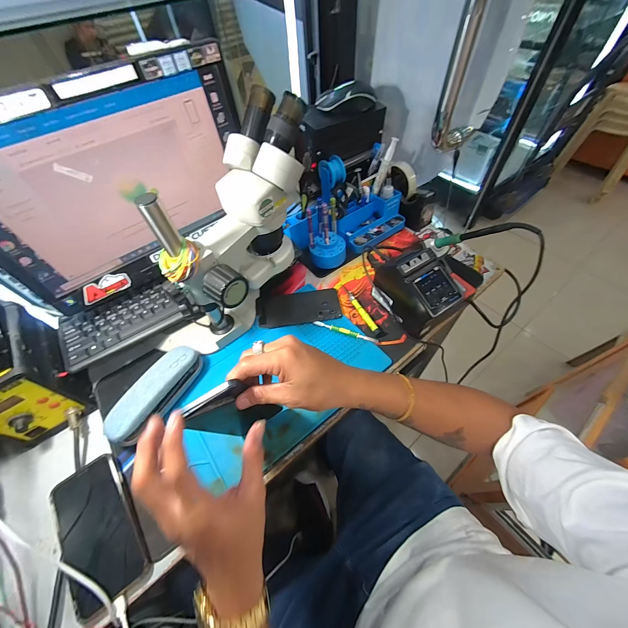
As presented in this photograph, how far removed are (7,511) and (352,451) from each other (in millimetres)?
514

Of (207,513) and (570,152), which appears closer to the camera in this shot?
(207,513)

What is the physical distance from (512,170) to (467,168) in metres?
0.312

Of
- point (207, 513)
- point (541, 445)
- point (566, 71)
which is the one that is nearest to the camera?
point (207, 513)

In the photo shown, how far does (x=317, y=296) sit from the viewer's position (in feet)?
1.782

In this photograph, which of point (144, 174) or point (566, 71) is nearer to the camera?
point (144, 174)

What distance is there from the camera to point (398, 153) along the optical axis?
2.212 feet

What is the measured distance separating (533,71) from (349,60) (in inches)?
44.16

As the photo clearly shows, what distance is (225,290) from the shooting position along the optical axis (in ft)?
1.173

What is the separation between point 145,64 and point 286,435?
0.503m

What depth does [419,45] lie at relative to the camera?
0.528 m

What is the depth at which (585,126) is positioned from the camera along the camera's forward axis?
151.7cm

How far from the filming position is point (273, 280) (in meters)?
0.579

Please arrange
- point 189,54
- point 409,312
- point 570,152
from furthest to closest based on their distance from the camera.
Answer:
point 570,152 > point 409,312 > point 189,54

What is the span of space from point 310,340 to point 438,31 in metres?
0.602

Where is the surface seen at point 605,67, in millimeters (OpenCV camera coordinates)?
(1294, -1095, 1222)

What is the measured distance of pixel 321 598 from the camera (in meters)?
0.401

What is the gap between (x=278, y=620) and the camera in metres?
0.399

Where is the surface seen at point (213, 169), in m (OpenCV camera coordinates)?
(-0.160, -0.231, 0.440)

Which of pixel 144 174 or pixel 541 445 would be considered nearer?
pixel 541 445

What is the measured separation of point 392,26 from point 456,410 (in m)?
0.713

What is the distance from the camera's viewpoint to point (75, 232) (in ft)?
1.260

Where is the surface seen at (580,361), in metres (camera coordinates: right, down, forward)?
(1.024, 0.181, 1.060)
